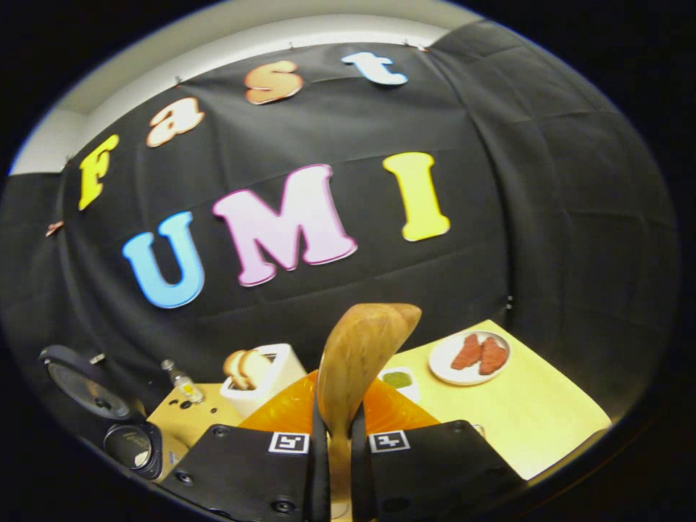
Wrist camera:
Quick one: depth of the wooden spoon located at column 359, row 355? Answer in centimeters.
8
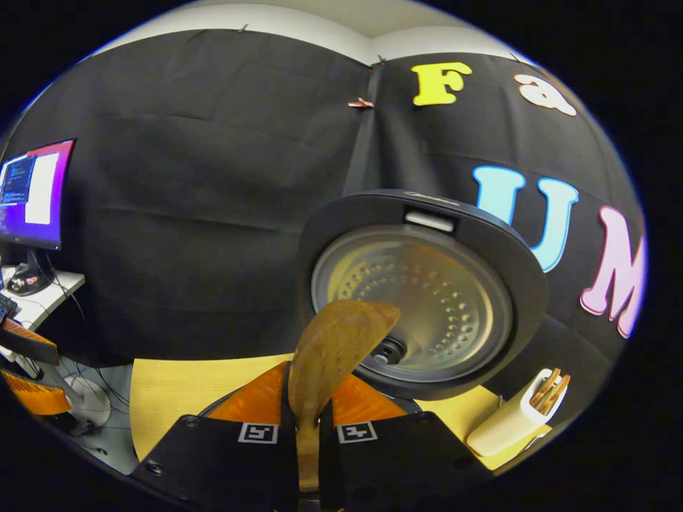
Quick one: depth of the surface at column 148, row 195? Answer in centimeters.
54
